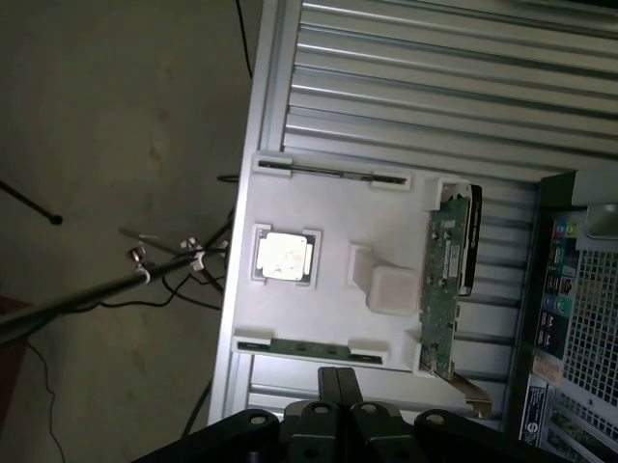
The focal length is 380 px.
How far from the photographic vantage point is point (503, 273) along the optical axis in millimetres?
383

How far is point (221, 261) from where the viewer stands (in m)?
1.168

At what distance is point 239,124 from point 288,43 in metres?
0.876

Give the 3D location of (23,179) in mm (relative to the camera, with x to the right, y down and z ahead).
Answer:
(-929, -183, 1227)

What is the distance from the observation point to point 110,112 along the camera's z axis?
1.223m

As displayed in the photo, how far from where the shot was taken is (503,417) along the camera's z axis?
14.83 inches

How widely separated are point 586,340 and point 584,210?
0.109 m

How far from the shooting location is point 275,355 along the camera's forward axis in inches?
13.97

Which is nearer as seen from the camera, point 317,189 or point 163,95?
point 317,189

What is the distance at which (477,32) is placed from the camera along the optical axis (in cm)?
37.5

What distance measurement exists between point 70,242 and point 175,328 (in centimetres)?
44.5

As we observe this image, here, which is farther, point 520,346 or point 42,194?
point 42,194

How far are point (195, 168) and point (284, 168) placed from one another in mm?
950

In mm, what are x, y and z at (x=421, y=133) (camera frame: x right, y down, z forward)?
(113, -102, 377)

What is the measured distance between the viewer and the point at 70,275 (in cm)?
123.3

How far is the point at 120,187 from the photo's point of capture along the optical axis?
1.226 meters

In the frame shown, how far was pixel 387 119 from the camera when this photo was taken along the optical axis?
0.376 m

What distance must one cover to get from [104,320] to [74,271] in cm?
18.9

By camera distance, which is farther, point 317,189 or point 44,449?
point 44,449

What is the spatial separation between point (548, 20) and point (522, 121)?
0.102m

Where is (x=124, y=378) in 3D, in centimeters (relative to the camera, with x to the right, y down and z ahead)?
(-60.5, 47.0, 123.8)
